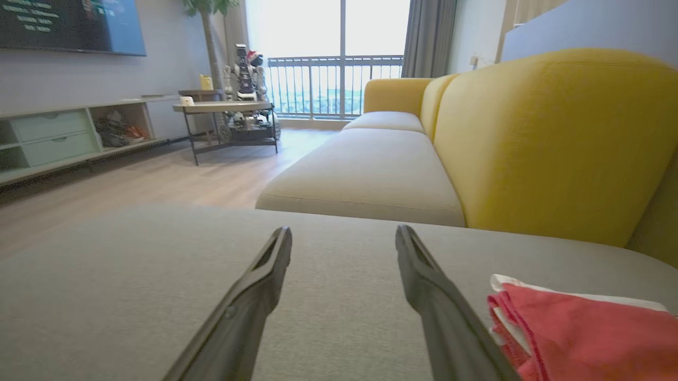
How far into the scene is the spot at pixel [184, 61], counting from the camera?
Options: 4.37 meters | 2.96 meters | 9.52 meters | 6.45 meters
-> 2.96 meters
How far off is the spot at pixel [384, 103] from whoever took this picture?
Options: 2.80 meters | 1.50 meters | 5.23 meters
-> 2.80 meters
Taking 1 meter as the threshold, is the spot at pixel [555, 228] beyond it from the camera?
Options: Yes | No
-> No
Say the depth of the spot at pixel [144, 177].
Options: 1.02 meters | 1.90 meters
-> 1.90 meters
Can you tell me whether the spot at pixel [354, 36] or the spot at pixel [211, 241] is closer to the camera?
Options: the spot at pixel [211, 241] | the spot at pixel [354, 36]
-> the spot at pixel [211, 241]
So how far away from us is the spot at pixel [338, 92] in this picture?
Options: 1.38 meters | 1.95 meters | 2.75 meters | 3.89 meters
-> 3.89 meters
